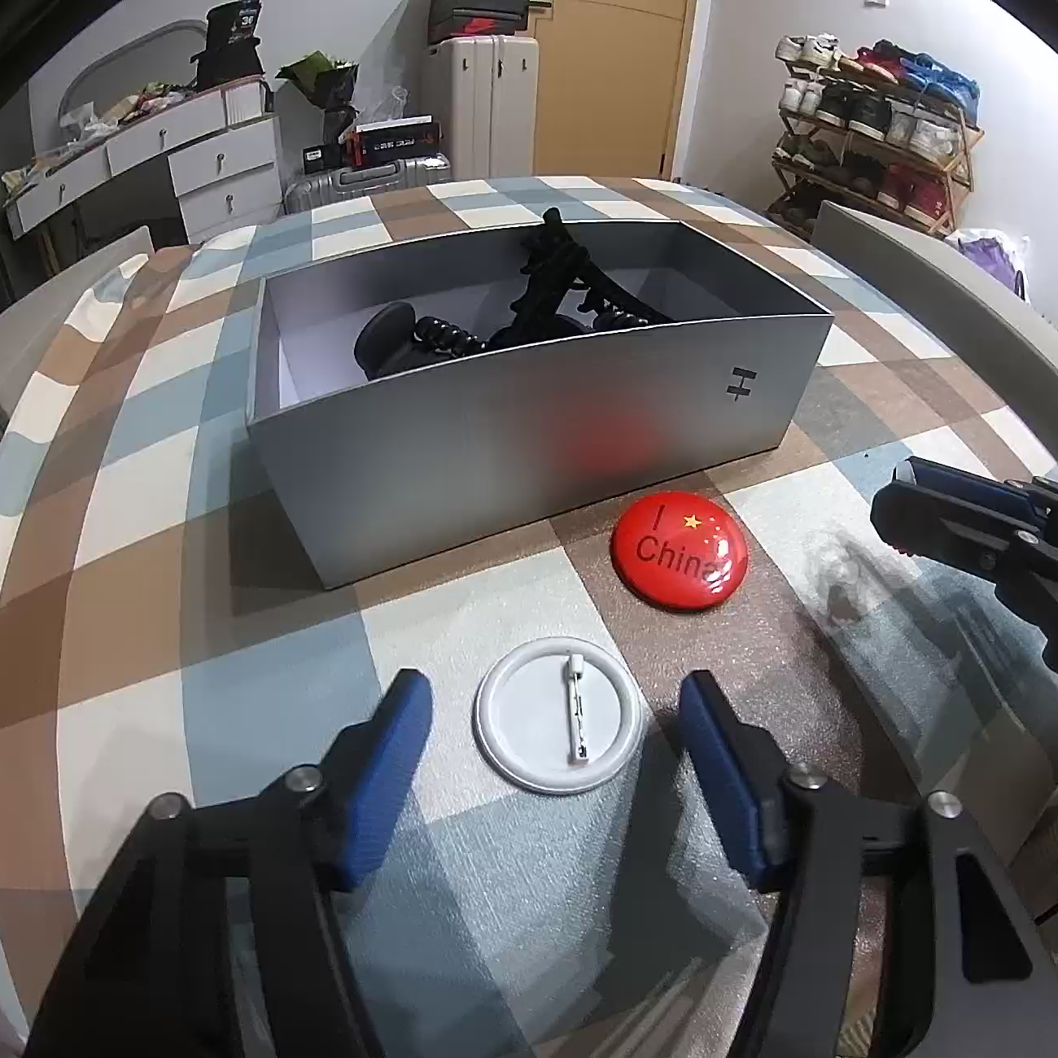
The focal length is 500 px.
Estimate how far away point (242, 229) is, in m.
0.366
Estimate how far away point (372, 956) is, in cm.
8.3
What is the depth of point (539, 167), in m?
1.716
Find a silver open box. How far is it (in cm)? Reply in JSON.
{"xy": [520, 430], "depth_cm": 12.6}
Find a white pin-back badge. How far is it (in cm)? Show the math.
Location: (557, 726)
Endpoints: (472, 716), (644, 716)
Span in the image = 644 - 472 = 172 px
Real span ≈ 4.4 cm
Distance = focal length * real span / span in the image = 500 * 4.4 / 172 = 12.8 cm
